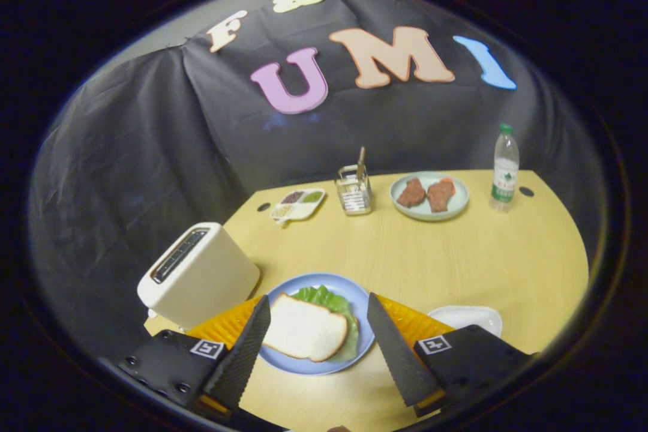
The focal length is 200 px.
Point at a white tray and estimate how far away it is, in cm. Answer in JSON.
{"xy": [466, 317], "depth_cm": 19.0}
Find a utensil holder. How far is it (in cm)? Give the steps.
Position in the image: (353, 191)
Edge pixels: (337, 193), (369, 187)
Apparent span = √((369 - 337)² + (193 - 187)²) = 33 px
Real span ≈ 7.9 cm
Depth = focal length × real span / apparent span = 200 × 7.9 / 33 = 47.9 cm
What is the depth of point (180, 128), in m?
0.638
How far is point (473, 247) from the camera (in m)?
0.299
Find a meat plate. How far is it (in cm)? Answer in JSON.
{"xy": [429, 211], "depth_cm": 41.3}
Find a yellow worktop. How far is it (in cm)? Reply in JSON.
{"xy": [472, 264], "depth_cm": 27.4}
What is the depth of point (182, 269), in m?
0.238
